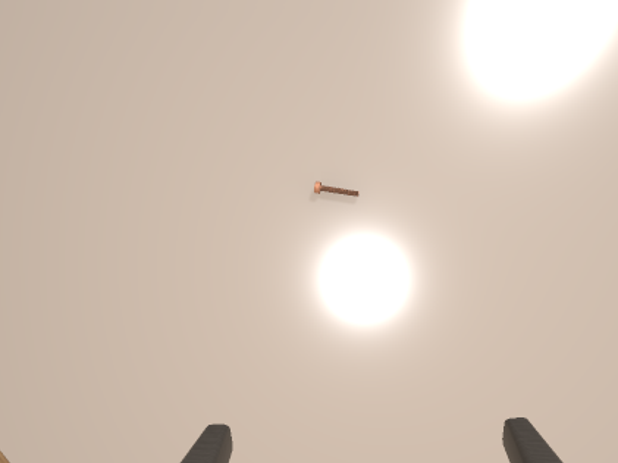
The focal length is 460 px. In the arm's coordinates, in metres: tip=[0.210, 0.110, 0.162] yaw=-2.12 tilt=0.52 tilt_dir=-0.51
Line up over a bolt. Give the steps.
Bolt: pixel (333, 190)
Going straight down, the gripper lands at: (372, 358)
Gap right in the image ≈ -0.027 m
Gap up in the image ≈ 0.135 m
Image right, in the arm's axes = (cos(yaw), sin(yaw)) = (cos(-2.12), sin(-2.12)) = (-0.522, -0.853)
Image up, in the arm's axes = (-sin(yaw), cos(yaw)) = (0.853, -0.522)
Move = gap right × image right + gap up × image up = -0.027 × (-0.522, -0.853) + 0.135 × (0.853, -0.522) = (0.129, -0.047) m
Goal = tip + move = (0.210, 0.110) + (0.129, -0.047) = (0.339, 0.063) m
Distance to move = √(0.129² + (-0.047)²) = 0.137 m
Already lined up (within 0.02 m)? 0.137 ≥ 0.02, so no
